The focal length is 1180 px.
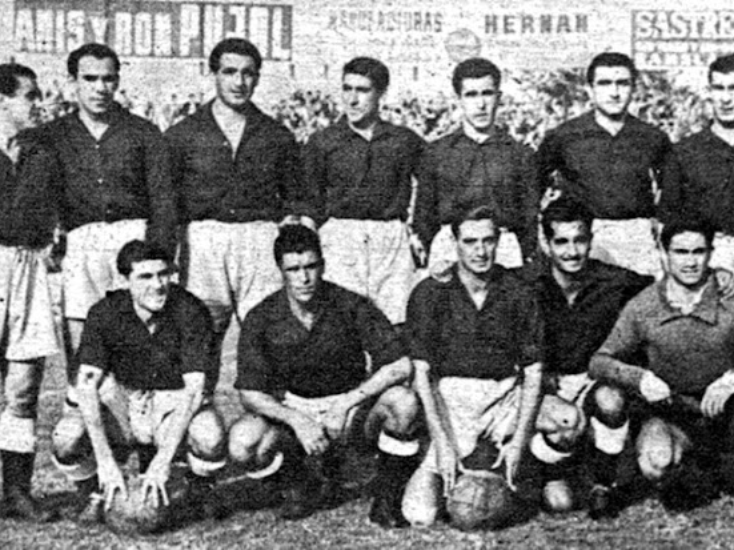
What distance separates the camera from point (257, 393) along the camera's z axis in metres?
3.90

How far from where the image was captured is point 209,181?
445 centimetres

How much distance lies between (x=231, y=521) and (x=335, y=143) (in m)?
1.59

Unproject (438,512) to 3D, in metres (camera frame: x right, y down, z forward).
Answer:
(0.23, 0.76, 3.81)

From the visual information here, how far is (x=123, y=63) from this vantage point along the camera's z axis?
4.97 meters

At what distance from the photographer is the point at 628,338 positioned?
3989 millimetres

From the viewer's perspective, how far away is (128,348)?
156 inches

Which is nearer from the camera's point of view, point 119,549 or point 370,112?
point 119,549

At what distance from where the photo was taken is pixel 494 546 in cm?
361

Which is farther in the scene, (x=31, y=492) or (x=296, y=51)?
(x=296, y=51)

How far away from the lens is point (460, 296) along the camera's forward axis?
401 cm

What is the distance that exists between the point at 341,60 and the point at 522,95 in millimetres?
865

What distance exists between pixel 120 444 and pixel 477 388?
4.02 ft

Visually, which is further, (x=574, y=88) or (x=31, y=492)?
(x=574, y=88)

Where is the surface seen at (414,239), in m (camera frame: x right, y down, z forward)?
(0.19, -0.14, 4.69)

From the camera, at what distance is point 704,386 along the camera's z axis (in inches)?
157

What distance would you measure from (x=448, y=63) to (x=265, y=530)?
2.28 metres

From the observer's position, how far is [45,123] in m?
4.36

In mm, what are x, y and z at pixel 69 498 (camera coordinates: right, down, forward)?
(-1016, 765, 4041)

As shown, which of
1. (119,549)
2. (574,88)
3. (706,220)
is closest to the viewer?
(119,549)

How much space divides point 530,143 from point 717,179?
121cm

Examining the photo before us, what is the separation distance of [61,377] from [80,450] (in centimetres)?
233

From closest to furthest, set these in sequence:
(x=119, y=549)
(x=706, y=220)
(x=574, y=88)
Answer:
(x=119, y=549) < (x=706, y=220) < (x=574, y=88)
